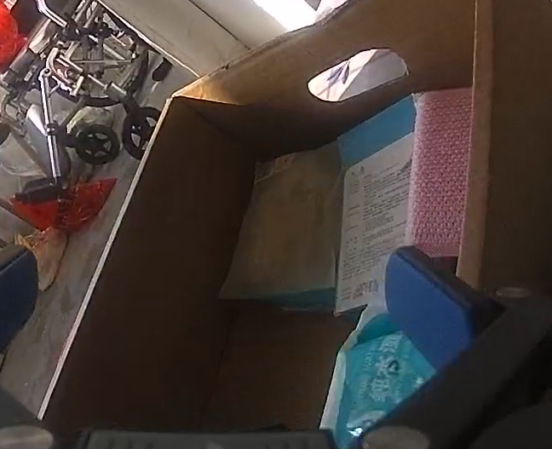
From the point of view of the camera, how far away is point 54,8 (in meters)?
2.101

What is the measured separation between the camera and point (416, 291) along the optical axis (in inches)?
4.49

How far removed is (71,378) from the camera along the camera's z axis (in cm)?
39.0

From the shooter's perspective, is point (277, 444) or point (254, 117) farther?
point (254, 117)

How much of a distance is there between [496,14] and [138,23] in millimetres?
1812

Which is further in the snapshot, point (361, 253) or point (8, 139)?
point (8, 139)

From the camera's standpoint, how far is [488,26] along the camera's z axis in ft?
0.887

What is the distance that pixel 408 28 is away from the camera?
384mm

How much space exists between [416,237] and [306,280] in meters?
0.105

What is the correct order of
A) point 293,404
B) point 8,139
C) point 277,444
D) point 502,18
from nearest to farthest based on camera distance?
point 277,444 < point 502,18 < point 293,404 < point 8,139

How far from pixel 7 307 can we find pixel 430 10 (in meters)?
0.327

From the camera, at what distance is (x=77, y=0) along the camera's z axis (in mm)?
2103

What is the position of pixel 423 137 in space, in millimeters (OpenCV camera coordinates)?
(89, -50, 371)

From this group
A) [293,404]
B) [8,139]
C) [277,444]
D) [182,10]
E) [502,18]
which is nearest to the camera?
[277,444]

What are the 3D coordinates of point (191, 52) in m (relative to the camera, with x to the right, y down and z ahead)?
(-0.276, -0.562, 2.012)

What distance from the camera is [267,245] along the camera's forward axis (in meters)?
0.470

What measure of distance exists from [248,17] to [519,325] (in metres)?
2.064

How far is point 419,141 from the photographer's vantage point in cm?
37.3

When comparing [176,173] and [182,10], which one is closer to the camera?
[176,173]

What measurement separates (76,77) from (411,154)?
83.50 inches

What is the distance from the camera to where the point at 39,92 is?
7.571 feet

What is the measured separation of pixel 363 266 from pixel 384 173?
0.211 feet

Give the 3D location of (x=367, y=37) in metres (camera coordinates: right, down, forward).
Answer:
(0.063, -0.123, 0.407)
